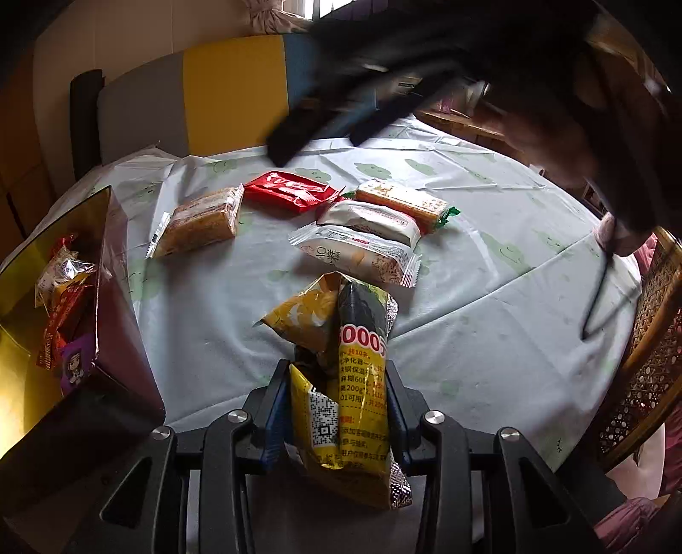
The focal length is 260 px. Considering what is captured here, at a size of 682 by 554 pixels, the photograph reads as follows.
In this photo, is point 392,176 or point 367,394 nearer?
point 367,394

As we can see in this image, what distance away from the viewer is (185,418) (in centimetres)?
10.3

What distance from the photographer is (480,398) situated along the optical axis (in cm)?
11.7

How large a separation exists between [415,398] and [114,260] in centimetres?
18.8

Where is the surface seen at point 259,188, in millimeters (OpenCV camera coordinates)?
(-74, -106, 234)

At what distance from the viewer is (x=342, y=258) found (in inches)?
6.62

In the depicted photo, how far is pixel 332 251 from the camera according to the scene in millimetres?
170

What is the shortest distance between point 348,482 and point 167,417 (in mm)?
93

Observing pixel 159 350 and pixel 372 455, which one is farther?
pixel 159 350

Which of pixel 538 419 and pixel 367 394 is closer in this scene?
pixel 367 394

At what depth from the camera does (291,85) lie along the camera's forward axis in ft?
2.327

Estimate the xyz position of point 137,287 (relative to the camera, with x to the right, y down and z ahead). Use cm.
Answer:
(-15.1, -0.7, 15.9)

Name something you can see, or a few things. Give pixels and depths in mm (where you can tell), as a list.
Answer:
- gold-lined box (26, 298)
- yellow snack packet (341, 384): 88 mm
- white wrapper (356, 254): 166 mm
- tablecloth (490, 298): 168 mm

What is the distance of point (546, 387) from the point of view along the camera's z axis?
11.9 centimetres

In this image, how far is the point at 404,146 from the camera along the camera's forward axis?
1.449 ft

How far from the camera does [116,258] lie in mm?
131

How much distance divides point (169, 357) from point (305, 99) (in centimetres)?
14.6

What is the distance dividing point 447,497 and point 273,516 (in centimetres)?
7.7
